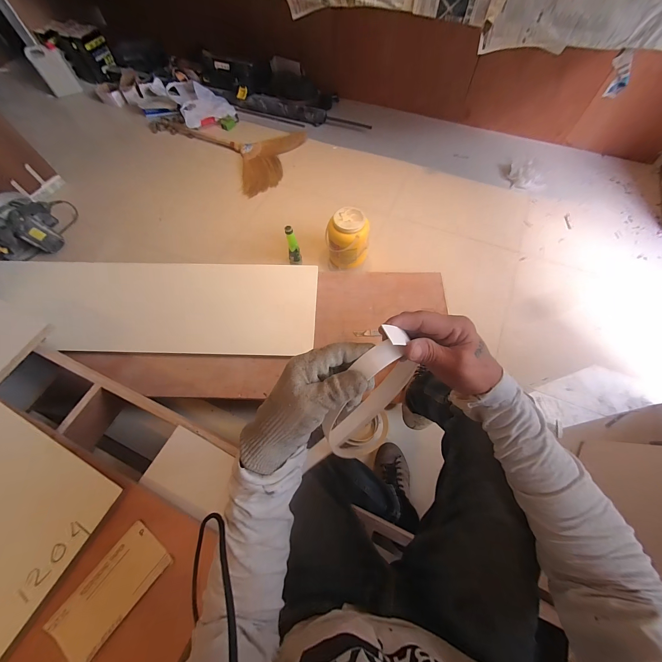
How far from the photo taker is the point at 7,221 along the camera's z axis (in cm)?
115.3

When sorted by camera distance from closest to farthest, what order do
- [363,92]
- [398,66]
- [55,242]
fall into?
[55,242], [398,66], [363,92]

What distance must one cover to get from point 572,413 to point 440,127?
1525 millimetres

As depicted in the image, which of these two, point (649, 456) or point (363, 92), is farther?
point (363, 92)

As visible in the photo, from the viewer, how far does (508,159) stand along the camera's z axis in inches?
57.39

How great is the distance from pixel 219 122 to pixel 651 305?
233.7 cm

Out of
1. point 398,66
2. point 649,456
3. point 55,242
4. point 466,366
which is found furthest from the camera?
point 398,66

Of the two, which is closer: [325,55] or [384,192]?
[384,192]

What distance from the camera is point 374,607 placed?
0.366 meters

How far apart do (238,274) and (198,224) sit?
56.1 cm

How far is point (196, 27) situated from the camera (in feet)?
5.458

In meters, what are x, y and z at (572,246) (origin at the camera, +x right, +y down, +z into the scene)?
(1.106, -0.388, 1.304)

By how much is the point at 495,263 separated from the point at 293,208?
977 mm

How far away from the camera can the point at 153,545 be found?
0.540 metres

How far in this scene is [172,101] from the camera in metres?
1.677

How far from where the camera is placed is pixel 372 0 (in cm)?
104.7

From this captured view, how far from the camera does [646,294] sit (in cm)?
121.8

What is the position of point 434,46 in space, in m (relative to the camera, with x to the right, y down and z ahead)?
(0.538, -1.471, 1.475)

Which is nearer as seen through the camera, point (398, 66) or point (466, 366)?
point (466, 366)

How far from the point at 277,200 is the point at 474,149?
3.536ft

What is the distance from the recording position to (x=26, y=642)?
1.522 ft

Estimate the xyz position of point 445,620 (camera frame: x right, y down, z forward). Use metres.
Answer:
(0.144, 0.364, 0.359)

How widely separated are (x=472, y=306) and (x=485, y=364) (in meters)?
1.059
